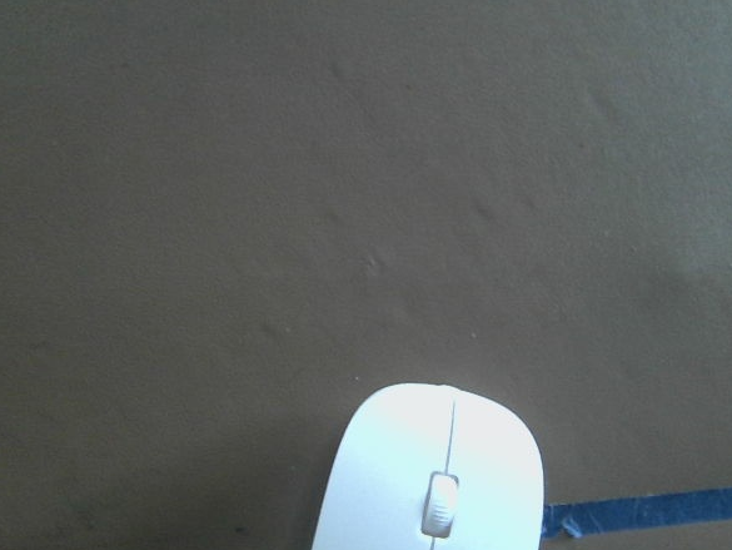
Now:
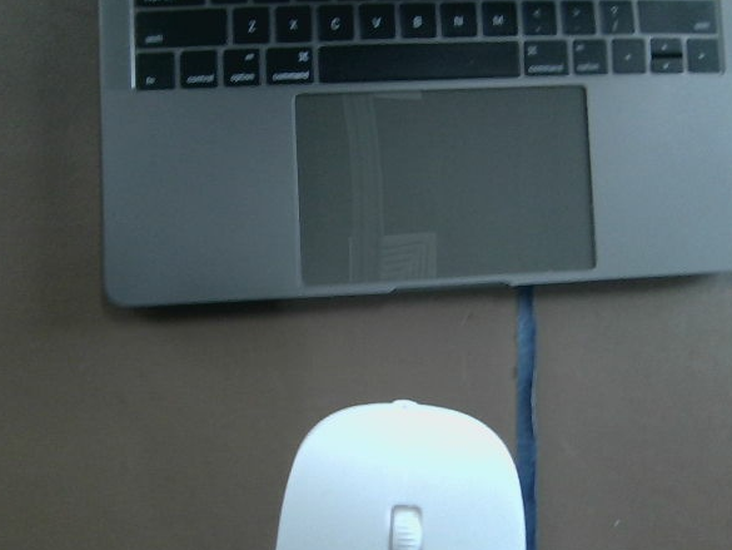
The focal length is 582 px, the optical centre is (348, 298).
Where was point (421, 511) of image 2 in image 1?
moved
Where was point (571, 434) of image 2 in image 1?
out of view
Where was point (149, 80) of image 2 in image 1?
out of view
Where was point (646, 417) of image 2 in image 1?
out of view
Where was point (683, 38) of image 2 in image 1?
out of view
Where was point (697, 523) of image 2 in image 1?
out of view
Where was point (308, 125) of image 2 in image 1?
out of view
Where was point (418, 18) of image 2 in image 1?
out of view
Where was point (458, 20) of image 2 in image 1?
out of view
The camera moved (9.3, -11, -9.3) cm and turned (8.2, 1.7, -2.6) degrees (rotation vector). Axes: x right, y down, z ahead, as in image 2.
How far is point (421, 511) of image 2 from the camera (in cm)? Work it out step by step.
Match in image 1: it moved, so can't triangulate
Depth by eye: about 12.4 cm
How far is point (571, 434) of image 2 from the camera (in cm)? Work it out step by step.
Match in image 1: out of view, so can't triangulate
Depth by eye: about 27.1 cm
